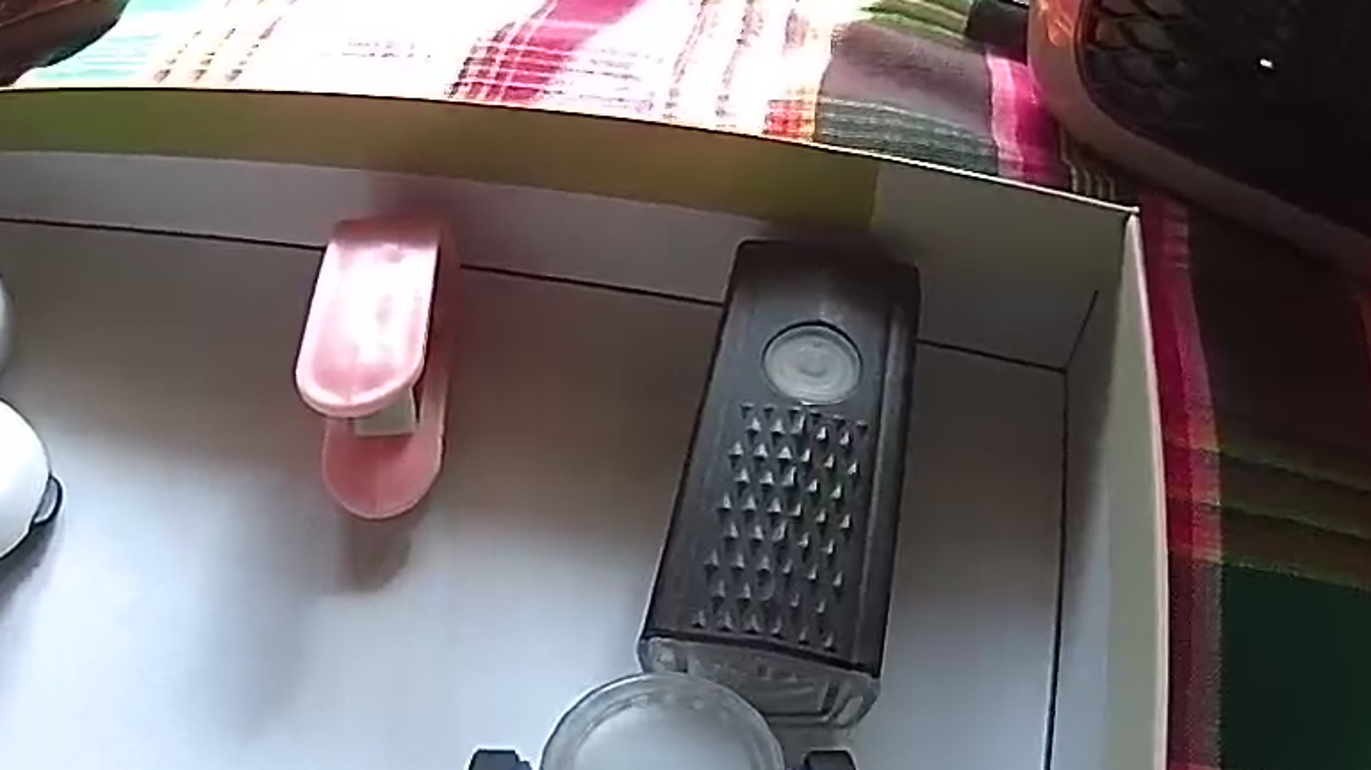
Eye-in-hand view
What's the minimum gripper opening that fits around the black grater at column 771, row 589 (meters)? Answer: The real-world width of the black grater at column 771, row 589 is close to 0.027 m.
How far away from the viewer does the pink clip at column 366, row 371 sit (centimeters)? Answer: The estimated depth of the pink clip at column 366, row 371 from the camera is 13.9 cm.
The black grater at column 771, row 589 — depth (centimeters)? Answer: The range from the camera to the black grater at column 771, row 589 is 12.4 cm.
